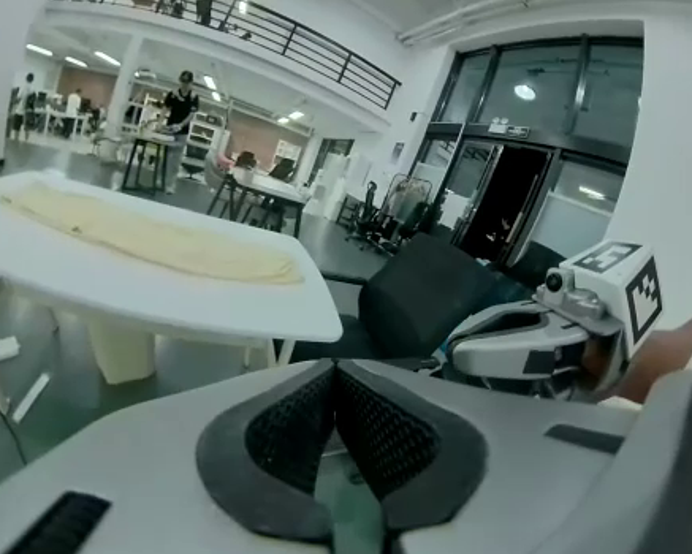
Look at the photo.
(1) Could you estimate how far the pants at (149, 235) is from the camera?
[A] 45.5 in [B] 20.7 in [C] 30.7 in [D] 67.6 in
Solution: B
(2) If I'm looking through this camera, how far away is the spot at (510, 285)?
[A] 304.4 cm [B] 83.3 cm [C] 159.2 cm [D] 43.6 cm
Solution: B
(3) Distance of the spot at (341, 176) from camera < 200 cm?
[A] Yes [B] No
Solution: B
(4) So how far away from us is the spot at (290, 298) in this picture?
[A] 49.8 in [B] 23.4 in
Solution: B
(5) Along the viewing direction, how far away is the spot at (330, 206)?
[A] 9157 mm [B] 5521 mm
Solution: B
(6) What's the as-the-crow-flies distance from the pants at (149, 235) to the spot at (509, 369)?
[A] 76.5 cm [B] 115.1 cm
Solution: A
